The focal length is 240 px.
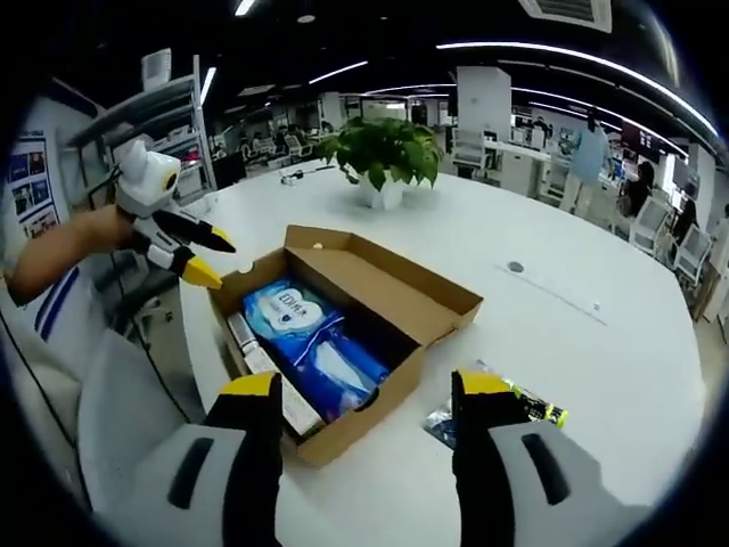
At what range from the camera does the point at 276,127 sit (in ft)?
16.908

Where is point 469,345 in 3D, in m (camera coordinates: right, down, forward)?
(0.148, 0.109, 0.306)

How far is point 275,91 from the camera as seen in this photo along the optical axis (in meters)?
4.657

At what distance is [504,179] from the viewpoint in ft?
8.410

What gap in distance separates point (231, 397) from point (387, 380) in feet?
0.458

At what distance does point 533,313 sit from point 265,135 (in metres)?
6.608

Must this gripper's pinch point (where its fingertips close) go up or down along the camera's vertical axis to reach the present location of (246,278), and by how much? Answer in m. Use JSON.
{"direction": "up", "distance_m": 0.040}

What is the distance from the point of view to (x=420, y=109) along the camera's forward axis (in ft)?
16.519

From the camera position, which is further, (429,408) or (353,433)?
(429,408)

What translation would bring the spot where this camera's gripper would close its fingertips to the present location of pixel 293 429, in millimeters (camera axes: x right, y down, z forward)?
(-78, 92, 51)

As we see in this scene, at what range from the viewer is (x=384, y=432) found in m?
0.222

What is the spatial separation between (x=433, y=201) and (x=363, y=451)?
744 mm

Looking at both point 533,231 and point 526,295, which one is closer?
point 526,295

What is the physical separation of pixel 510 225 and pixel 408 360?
0.594 meters

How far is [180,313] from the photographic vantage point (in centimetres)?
148.6

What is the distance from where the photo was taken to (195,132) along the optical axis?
1.403 metres

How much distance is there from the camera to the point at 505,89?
3.459 meters

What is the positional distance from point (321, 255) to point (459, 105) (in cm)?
583.1

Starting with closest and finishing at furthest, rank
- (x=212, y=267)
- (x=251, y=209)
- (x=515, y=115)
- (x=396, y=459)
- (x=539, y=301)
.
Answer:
(x=396, y=459) < (x=539, y=301) < (x=212, y=267) < (x=251, y=209) < (x=515, y=115)

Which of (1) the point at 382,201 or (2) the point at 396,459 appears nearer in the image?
(2) the point at 396,459

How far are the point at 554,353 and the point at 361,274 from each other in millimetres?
337

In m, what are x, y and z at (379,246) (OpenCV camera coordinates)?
(0.027, -0.041, 0.444)

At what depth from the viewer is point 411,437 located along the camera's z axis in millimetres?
213

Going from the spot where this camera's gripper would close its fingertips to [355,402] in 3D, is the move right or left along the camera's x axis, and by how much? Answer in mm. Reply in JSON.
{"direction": "left", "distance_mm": 20}

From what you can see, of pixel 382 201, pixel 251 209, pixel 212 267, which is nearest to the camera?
pixel 212 267

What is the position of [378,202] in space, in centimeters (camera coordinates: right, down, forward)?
(4.1, -20.7, 72.4)

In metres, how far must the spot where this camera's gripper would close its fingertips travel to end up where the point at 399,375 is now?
0.085
